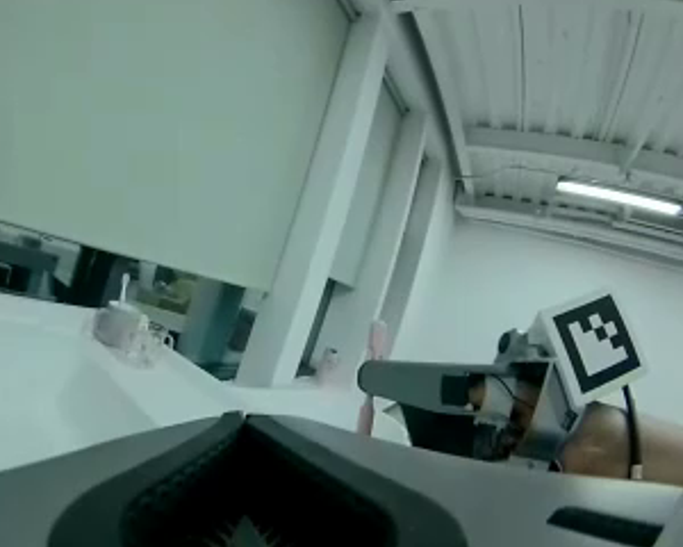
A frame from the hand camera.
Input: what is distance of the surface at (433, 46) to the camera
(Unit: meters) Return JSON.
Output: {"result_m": 2.11}
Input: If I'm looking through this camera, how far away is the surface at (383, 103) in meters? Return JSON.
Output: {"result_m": 2.43}
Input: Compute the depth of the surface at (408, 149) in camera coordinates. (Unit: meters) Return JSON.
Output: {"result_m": 2.73}
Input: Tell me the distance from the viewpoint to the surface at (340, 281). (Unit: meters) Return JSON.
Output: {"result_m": 2.43}
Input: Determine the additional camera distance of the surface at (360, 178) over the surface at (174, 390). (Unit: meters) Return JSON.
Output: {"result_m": 1.74}
